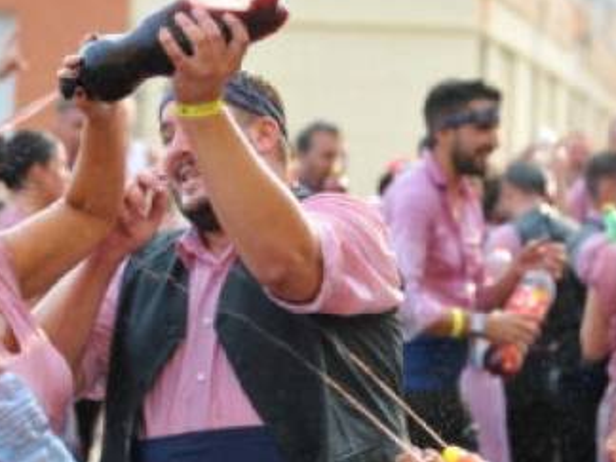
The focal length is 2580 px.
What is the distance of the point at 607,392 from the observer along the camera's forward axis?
32.2 ft

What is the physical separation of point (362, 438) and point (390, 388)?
0.62 ft

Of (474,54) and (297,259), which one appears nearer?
(297,259)

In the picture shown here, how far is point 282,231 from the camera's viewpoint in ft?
14.9

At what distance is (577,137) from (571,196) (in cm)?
102

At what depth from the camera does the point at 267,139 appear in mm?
4943

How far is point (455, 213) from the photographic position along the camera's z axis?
9.06 meters

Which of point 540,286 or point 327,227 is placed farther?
point 540,286

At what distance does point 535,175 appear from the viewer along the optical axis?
37.0 ft

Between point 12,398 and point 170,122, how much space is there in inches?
23.7

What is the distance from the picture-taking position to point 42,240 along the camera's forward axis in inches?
200

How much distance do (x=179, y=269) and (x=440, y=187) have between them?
4.06 metres

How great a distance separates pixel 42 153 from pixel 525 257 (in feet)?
6.17

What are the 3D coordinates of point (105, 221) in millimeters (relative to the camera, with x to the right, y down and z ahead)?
(-401, -19, 5111)

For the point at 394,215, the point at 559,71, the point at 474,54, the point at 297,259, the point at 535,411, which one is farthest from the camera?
the point at 559,71

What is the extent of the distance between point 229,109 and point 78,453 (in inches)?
256

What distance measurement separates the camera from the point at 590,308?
9449mm

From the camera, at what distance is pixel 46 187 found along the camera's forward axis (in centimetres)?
966

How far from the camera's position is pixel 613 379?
941 cm

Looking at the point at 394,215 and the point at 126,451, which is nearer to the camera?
the point at 126,451

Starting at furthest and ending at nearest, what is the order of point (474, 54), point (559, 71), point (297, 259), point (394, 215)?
point (559, 71) → point (474, 54) → point (394, 215) → point (297, 259)

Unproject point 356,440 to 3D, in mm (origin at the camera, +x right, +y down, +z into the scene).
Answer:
(91, 391, 4822)

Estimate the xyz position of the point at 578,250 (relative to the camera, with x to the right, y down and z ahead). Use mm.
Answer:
(1108, 78, 10567)
